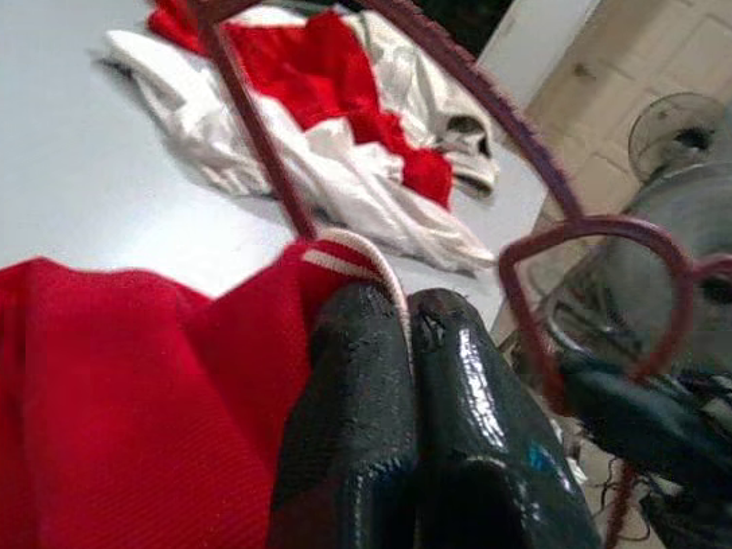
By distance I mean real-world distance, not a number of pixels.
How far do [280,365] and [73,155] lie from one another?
410mm

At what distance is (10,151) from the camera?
38.6 cm

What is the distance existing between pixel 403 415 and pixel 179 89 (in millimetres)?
547

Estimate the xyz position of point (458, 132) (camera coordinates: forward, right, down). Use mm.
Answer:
(848, 142, -221)

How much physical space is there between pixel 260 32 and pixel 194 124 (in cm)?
34.4

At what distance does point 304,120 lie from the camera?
2.172ft

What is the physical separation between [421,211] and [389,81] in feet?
1.191

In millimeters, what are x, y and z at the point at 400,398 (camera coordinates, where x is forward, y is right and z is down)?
(65, 4, 15)

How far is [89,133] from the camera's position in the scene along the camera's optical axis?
0.453 meters

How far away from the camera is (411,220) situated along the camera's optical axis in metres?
0.558

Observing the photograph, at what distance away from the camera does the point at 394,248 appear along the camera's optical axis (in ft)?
1.809

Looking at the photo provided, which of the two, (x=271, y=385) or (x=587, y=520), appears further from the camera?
(x=271, y=385)

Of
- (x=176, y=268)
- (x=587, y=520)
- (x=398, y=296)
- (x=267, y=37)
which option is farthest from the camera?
(x=267, y=37)

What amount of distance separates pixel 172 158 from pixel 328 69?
1.088ft

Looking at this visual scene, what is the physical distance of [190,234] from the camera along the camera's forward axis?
1.369 feet

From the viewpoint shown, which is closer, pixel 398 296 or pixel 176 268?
pixel 398 296

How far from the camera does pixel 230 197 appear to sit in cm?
48.7

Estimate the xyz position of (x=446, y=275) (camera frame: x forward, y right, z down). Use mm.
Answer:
(576, 83, 1)

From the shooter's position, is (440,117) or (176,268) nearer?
(176,268)

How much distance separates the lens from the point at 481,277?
0.618m

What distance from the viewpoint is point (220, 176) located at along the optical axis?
498 mm

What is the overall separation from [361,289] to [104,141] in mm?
446

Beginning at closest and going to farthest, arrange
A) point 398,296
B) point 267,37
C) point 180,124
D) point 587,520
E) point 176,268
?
1. point 587,520
2. point 398,296
3. point 176,268
4. point 180,124
5. point 267,37
